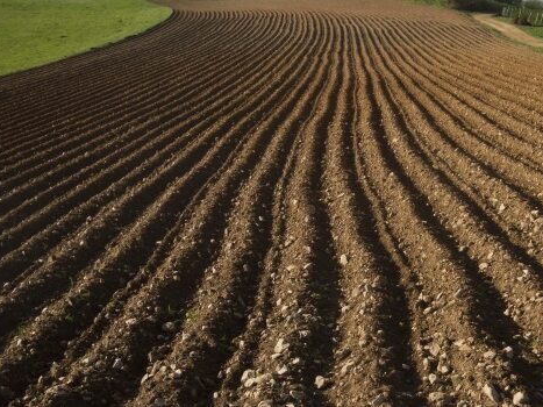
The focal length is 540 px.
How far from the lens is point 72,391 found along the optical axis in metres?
6.69

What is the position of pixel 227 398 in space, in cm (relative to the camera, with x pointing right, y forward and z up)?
(-50, 638, -226)

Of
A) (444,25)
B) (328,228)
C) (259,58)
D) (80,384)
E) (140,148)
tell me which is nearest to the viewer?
(80,384)

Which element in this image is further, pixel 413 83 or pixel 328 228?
pixel 413 83

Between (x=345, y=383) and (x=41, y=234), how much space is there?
7.75 metres

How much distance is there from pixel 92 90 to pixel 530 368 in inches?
990

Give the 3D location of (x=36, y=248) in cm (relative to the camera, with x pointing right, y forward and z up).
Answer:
(-447, 1101, -86)

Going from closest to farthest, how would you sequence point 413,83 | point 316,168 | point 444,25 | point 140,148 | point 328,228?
1. point 328,228
2. point 316,168
3. point 140,148
4. point 413,83
5. point 444,25

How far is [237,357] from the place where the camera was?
7051 mm

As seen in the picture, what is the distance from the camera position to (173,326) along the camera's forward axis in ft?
26.3

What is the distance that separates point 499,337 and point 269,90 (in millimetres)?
20519

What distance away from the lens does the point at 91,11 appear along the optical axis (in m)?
67.0

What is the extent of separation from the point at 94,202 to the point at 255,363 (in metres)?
7.66

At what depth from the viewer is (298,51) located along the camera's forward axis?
38.5 m

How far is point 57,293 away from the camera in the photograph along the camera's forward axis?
30.6 ft

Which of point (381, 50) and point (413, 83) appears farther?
point (381, 50)

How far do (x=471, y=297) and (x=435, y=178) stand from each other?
540cm

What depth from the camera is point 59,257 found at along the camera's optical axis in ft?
33.7

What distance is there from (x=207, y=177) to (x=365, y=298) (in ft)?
25.0

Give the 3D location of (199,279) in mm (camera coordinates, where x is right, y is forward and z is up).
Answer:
(-1195, 9328, -1284)

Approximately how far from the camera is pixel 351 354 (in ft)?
22.0

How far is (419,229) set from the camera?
9827 mm

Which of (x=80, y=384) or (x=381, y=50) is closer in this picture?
(x=80, y=384)
